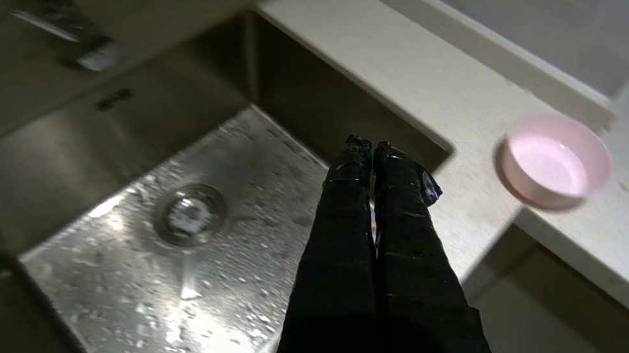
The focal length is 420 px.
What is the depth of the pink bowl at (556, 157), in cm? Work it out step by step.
Actual span: about 12.0 cm
Edges: (512, 187), (594, 133)
Span in pixels = sqrt((594 - 512)^2 + (187 - 133)^2) = 98 px
Depth = focal length * actual span / span in pixels = 420 * 12.0 / 98 = 51.4 cm
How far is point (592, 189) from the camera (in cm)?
48.5
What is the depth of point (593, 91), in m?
0.532
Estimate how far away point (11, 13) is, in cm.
50.9
